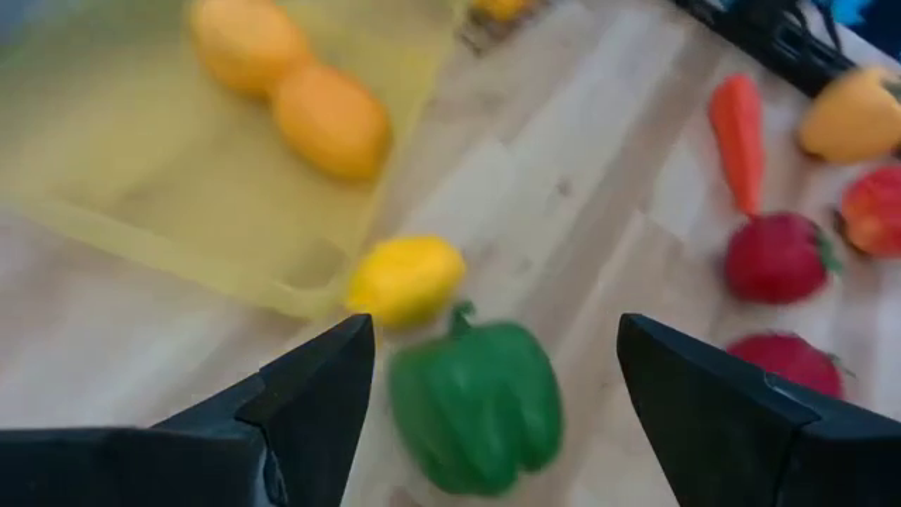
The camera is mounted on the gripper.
### Would the carrot need a longer hook than the green pepper @ (473, 389) to pull it in to the camera?
(A) no (B) yes
(B) yes

### If this photo were rotated a quarter turn clockwise, would the carrot end up above or below the green pepper @ (473, 389)?
(A) above (B) below
(B) below

### Sliding the carrot straight sideways in the image until it meets the green pepper @ (473, 389), which direction would it travel: right or left?
(A) left (B) right
(A) left

### If the image is covered over from the top downward, is the carrot hidden before the green pepper @ (473, 389)?
(A) no (B) yes
(B) yes

